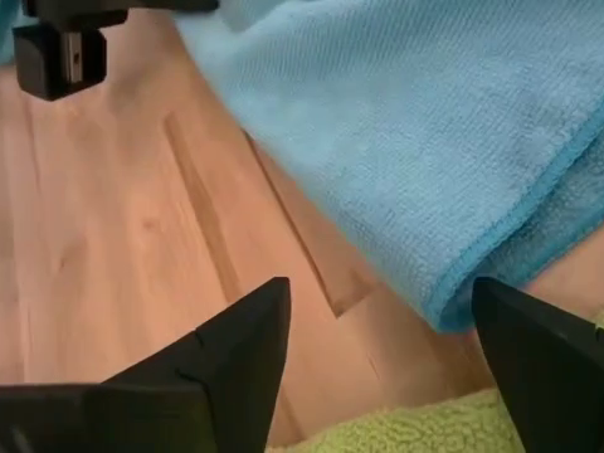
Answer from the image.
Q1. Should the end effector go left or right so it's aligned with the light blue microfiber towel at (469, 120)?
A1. right

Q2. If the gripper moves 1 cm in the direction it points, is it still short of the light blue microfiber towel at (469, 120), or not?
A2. yes

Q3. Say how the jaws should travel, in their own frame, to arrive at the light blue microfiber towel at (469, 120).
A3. 2.4 cm to the right, 4.2 cm up, 2.9 cm forward

